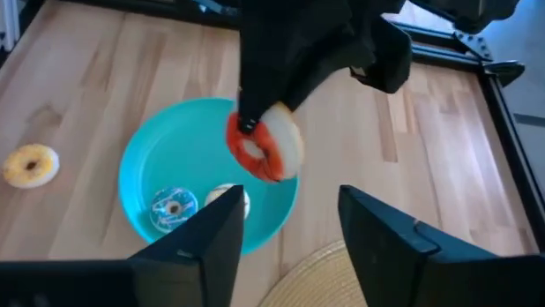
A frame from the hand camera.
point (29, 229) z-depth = 11.2in
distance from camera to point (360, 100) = 17.3in
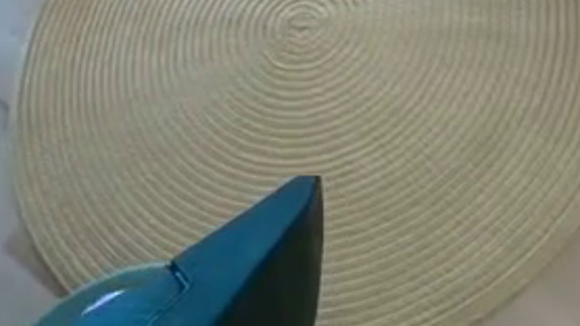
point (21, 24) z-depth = 18.0in
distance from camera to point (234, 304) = 2.7in
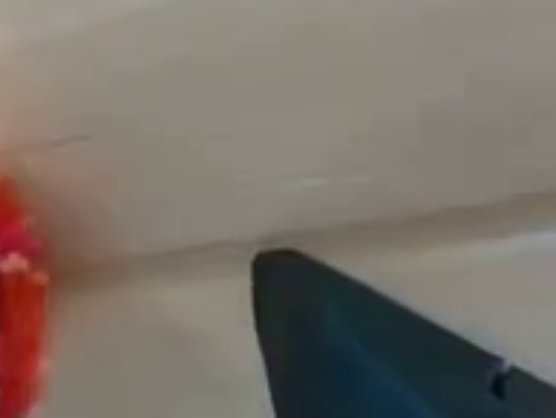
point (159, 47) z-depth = 3.8in
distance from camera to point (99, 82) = 3.9in
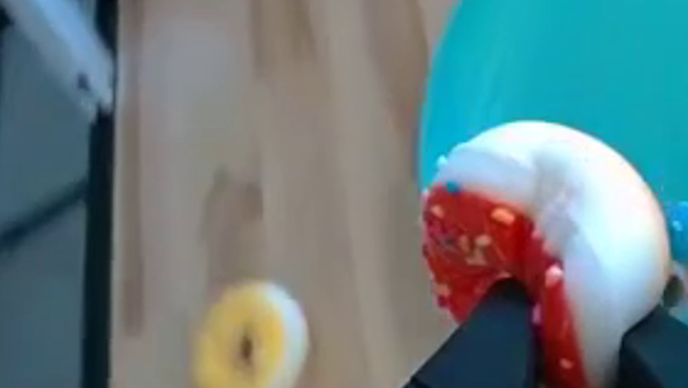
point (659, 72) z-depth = 9.1in
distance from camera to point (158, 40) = 16.9in
